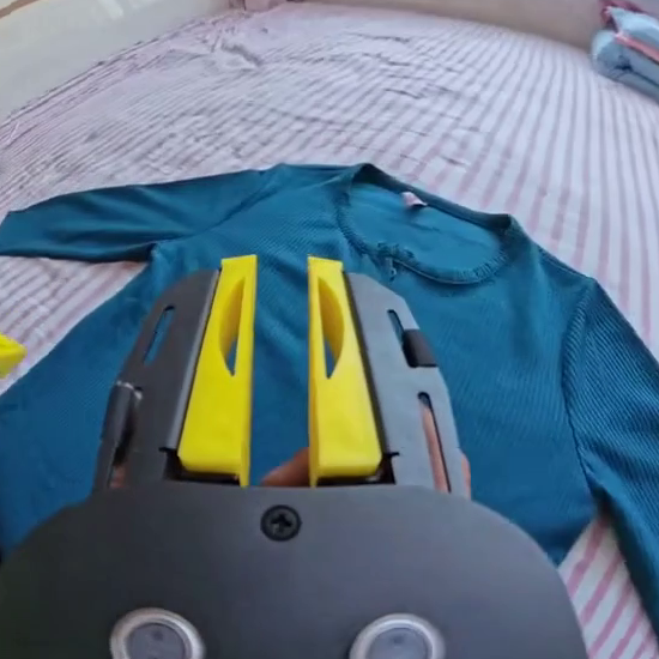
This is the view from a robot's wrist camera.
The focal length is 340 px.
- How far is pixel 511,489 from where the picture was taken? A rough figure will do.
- 0.36 metres.
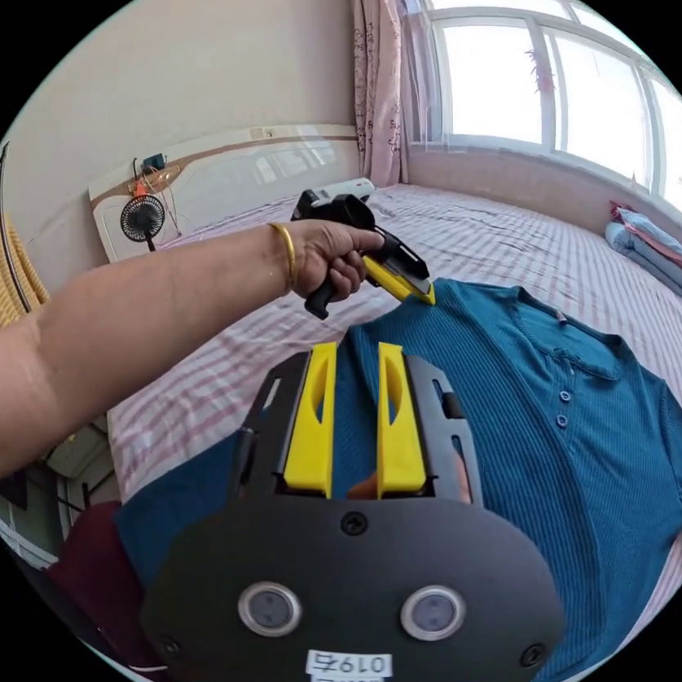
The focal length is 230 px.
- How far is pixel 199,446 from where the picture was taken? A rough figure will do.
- 0.32 metres.
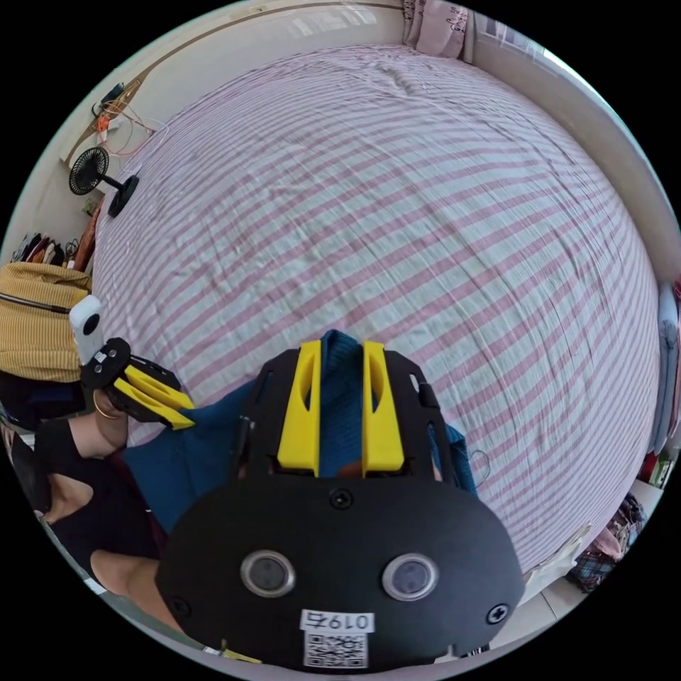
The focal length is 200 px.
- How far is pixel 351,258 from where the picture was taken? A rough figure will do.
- 0.30 metres.
